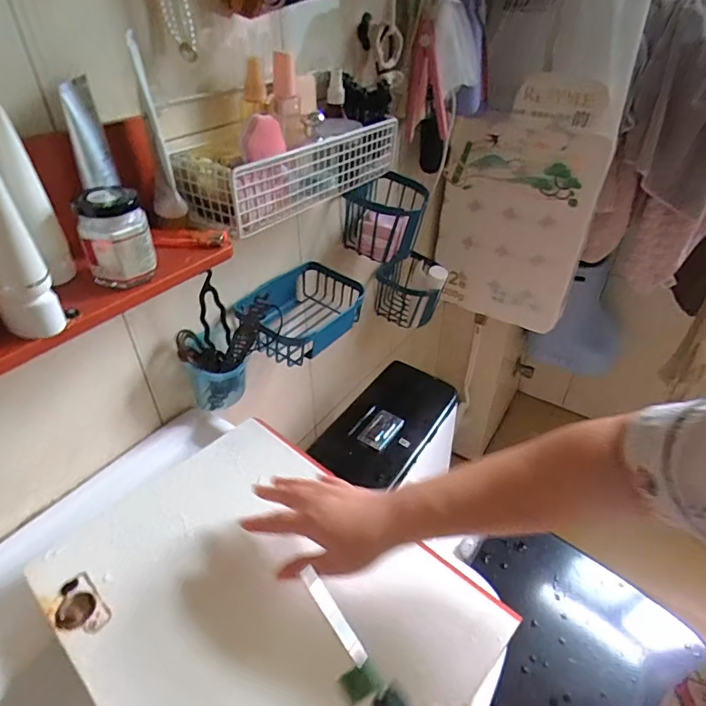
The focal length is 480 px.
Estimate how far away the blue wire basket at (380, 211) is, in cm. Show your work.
Endpoints: (386, 173), (385, 263)
Actual span: about 15.2 cm
Apparent span = sqrt((386 - 385)^2 + (263 - 173)^2) = 90 px
Distance = focal length * actual span / apparent span = 480 * 15.2 / 90 = 81.1 cm
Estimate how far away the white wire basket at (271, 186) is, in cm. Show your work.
Endpoints: (177, 191), (395, 154)
Actual span: about 26.8 cm
Apparent span = sqrt((395 - 177)^2 + (191 - 154)^2) = 221 px
Distance = focal length * actual span / apparent span = 480 * 26.8 / 221 = 58.2 cm
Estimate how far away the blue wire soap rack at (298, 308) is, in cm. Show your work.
Endpoints: (254, 348), (363, 286)
Actual span: about 18.5 cm
Apparent span = sqrt((363 - 254)^2 + (348 - 286)^2) = 125 px
Distance = focal length * actual span / apparent span = 480 * 18.5 / 125 = 71.0 cm
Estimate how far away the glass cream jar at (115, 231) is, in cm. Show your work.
Endpoints: (102, 187), (128, 288)
Actual span: about 8.5 cm
Apparent span = sqrt((128 - 102)^2 + (288 - 187)^2) = 104 px
Distance = focal length * actual span / apparent span = 480 * 8.5 / 104 = 39.2 cm
